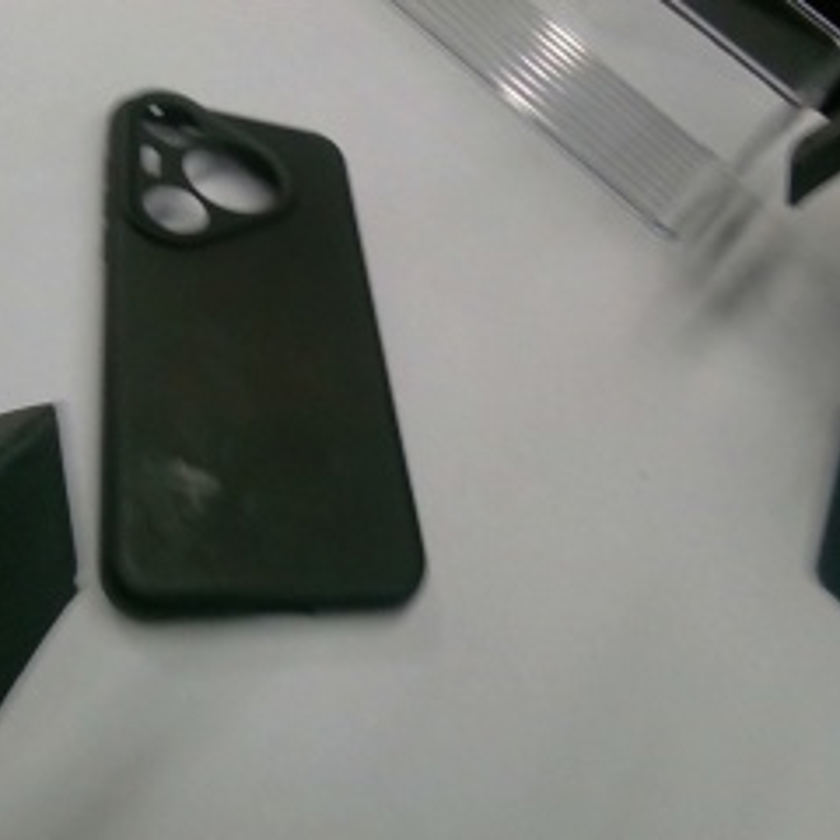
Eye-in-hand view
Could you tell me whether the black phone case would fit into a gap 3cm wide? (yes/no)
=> No.
